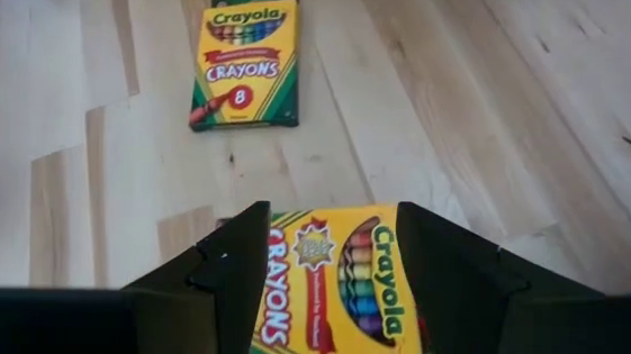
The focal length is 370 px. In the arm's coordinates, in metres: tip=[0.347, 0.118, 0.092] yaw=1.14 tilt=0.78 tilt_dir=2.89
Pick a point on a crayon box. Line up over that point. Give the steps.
Crayon box: pixel (335, 286)
Where the gripper would land: (346, 251)
Gap right in the image ≈ -0.006 m
Gap up in the image ≈ -0.016 m
Image right, in the arm's axes = (cos(yaw), sin(yaw)) = (cos(1.14), sin(1.14)) = (0.418, 0.909)
Image up, in the arm's axes = (-sin(yaw), cos(yaw)) = (-0.909, 0.418)
Move = gap right × image right + gap up × image up = -0.006 × (0.418, 0.909) + (-0.016) × (-0.909, 0.418) = (0.012, -0.012) m
New position = tip + move = (0.347, 0.118) + (0.012, -0.012) = (0.359, 0.106) m
Distance to move = √(0.012² + (-0.012)²) = 0.017 m
Lined up before moving (within 0.02 m)? 0.017 < 0.02, so yes
